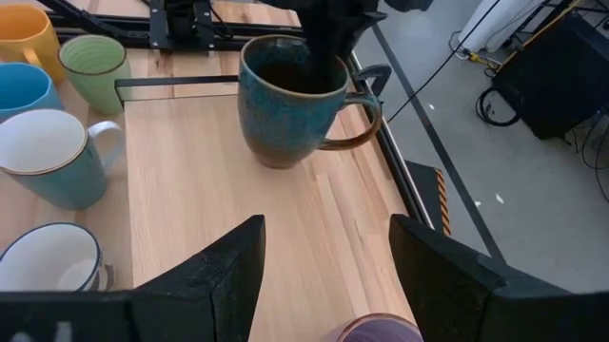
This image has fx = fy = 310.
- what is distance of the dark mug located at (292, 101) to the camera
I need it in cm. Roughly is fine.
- 25 cm
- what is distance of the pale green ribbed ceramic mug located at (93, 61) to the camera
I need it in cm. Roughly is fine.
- 48 cm
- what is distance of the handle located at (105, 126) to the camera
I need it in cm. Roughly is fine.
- 40 cm
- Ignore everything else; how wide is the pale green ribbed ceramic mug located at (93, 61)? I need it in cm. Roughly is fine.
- 9 cm
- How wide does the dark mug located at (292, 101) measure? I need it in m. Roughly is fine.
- 0.10 m
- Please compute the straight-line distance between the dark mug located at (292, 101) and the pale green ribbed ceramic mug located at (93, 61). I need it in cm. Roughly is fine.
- 41 cm
